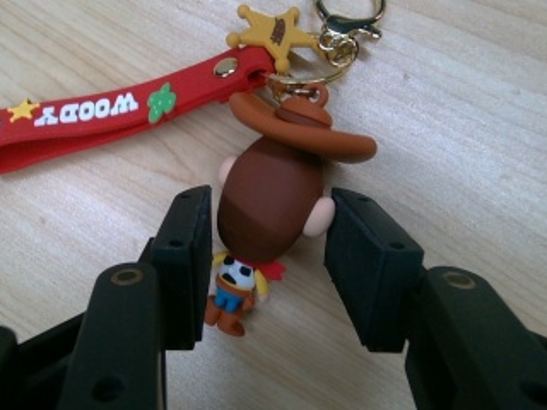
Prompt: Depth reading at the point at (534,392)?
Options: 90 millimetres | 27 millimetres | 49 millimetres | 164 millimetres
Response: 49 millimetres

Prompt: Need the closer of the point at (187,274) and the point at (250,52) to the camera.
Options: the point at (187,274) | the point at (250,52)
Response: the point at (187,274)

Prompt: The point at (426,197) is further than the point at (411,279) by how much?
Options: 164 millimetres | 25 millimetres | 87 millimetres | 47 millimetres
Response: 47 millimetres

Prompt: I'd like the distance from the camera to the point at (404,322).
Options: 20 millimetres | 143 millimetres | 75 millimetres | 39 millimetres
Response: 75 millimetres

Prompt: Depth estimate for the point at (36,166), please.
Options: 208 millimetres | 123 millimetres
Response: 123 millimetres

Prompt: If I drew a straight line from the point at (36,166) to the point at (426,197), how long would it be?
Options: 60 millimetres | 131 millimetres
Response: 131 millimetres

